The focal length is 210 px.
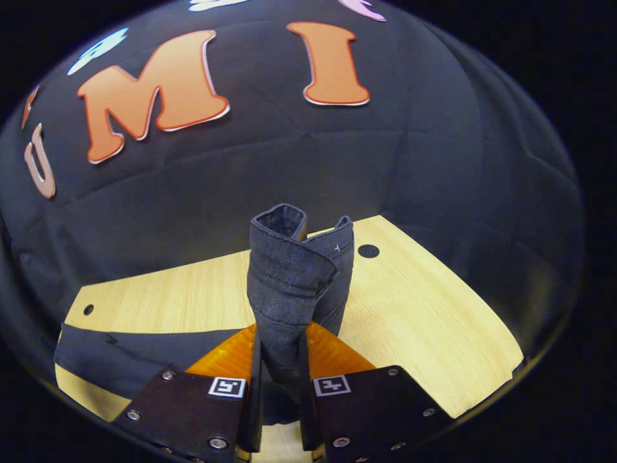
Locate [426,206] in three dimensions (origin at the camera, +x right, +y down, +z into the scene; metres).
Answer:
(0.430, -0.102, 0.655)

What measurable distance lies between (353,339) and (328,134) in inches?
18.45

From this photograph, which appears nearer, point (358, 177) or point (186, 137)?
point (186, 137)

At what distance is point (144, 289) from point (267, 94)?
63.5 centimetres

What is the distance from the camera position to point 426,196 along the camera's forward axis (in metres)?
0.630

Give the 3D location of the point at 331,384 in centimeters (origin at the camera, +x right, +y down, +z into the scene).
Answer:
(1.3, 7.0, 6.1)

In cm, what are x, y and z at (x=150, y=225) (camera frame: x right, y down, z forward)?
(-39.7, -2.1, 41.0)

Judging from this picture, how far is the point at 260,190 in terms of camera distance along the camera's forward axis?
1.506 ft

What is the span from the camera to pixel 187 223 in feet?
1.459

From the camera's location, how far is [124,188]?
328 millimetres

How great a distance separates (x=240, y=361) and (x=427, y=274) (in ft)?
1.503

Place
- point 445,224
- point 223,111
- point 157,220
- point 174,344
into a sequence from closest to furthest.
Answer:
point 174,344 → point 223,111 → point 157,220 → point 445,224

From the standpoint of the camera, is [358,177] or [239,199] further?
[358,177]

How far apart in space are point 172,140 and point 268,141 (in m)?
0.203

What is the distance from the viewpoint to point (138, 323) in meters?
0.312

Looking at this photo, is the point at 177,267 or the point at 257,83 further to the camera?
the point at 177,267

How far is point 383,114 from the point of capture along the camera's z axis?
421 millimetres

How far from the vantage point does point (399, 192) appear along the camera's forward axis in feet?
1.984

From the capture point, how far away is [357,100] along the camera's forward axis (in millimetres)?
380

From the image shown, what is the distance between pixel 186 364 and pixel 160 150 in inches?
18.66

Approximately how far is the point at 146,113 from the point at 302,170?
0.383 meters

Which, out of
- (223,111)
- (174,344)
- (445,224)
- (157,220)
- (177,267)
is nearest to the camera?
(174,344)

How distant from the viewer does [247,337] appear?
0.365 feet
